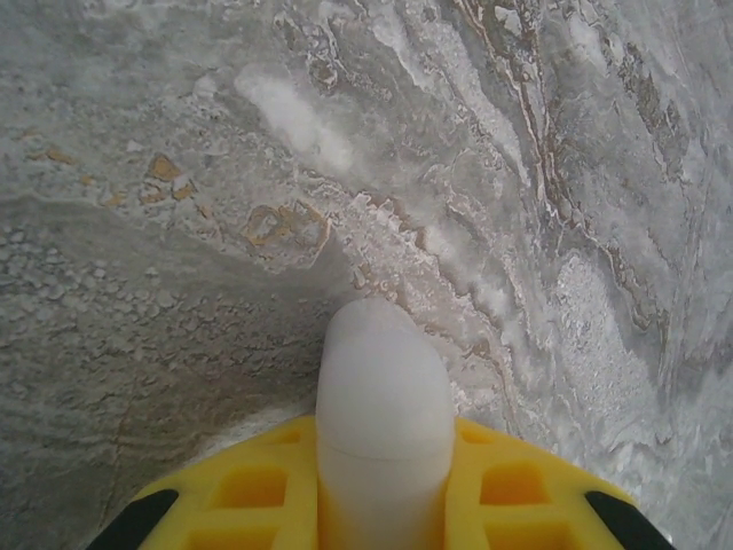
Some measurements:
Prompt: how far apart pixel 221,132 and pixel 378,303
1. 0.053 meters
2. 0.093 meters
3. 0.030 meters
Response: 1. 0.053 meters

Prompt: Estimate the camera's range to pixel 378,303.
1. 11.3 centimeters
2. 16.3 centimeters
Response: 1. 11.3 centimeters

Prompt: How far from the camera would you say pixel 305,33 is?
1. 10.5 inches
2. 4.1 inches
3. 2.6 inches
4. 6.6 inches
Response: 2. 4.1 inches

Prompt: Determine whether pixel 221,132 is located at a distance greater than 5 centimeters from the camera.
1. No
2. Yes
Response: 2. Yes

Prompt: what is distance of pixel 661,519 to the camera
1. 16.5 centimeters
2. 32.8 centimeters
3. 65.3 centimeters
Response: 2. 32.8 centimeters

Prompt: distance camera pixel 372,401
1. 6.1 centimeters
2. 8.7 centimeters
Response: 1. 6.1 centimeters

